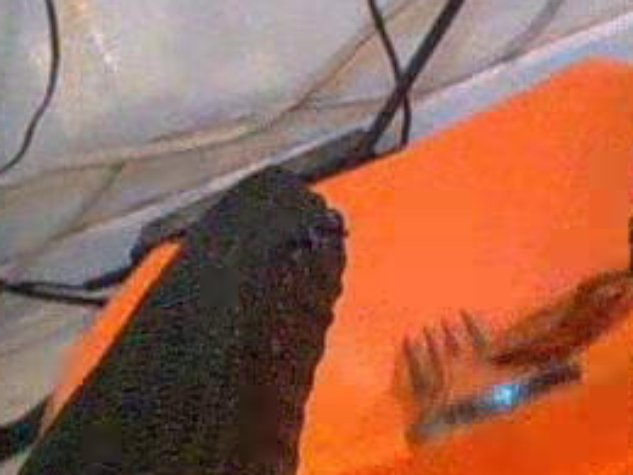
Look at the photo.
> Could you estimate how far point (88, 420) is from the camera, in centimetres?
7.1 centimetres
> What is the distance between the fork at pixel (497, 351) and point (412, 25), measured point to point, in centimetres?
27.3 centimetres
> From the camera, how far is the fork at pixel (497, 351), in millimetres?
258 millimetres
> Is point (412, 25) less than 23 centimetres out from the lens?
no
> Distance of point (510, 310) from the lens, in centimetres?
27.6 centimetres
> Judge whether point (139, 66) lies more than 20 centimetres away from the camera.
yes
